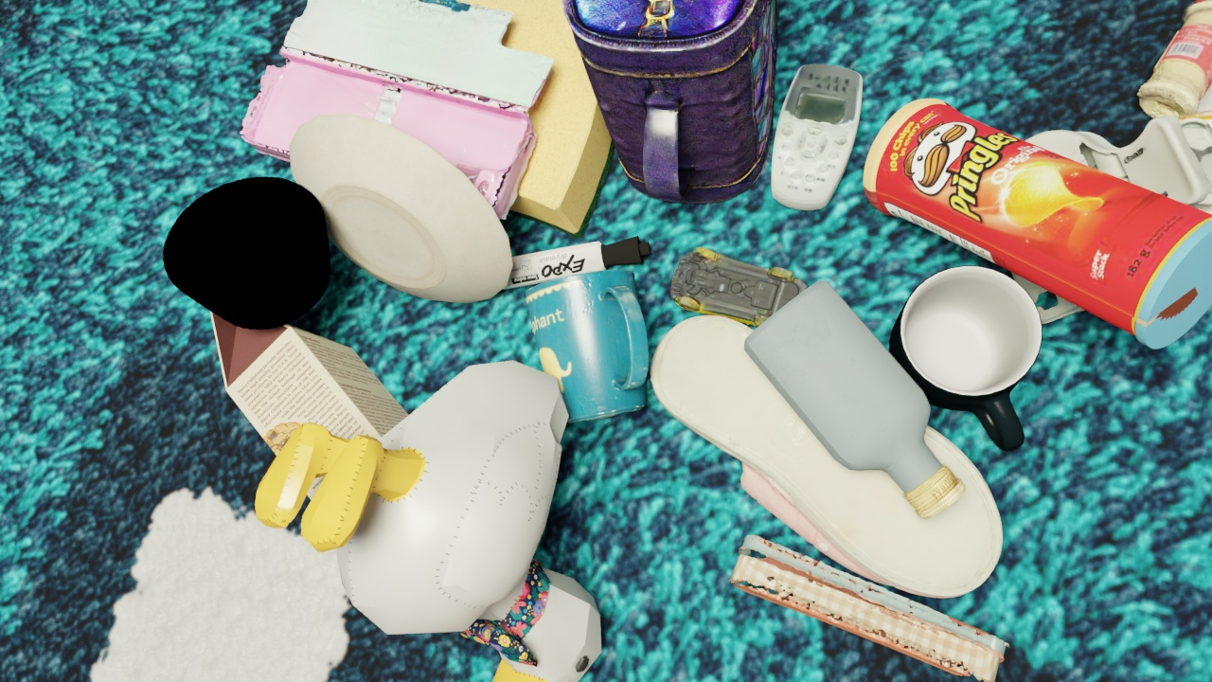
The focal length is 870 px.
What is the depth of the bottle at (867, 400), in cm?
57.0
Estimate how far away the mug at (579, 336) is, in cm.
64.1
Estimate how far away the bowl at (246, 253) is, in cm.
64.4
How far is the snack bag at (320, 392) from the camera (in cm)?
68.9
